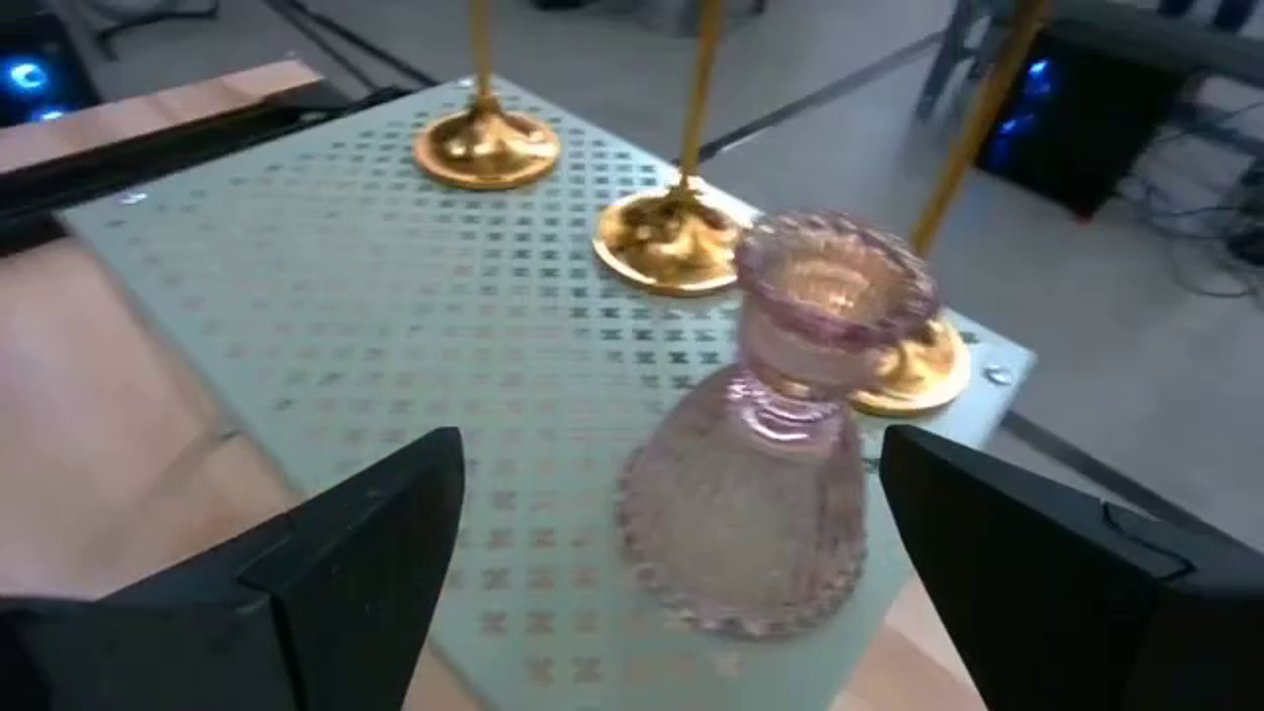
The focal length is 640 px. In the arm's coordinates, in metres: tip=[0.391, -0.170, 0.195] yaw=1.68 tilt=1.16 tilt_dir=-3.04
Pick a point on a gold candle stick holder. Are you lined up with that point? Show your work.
Gold candle stick holder: at (488, 149)
Where the gripper would land if it went straight down: (664, 633)
Offset right in the image: about -0.075 m
Offset up in the image: about 0.209 m
Image right, in the arm's axes = (cos(yaw), sin(yaw)) = (cos(1.68), sin(1.68)) = (-0.109, 0.994)
Image up, in the arm's axes = (-sin(yaw), cos(yaw)) = (-0.994, -0.109)
Move = offset right * image right + offset up * image up = -0.075 * (-0.109, 0.994) + 0.209 * (-0.994, -0.109) = (-0.200, -0.097) m
Goal = tip + move = (0.391, -0.170) + (-0.200, -0.097) = (0.191, -0.267) m
Length of the move = sqrt((-0.200)^2 + (-0.097)^2) = 0.222 m
Lined up (within 0.02 m)? 0.222 >= 0.02, so no
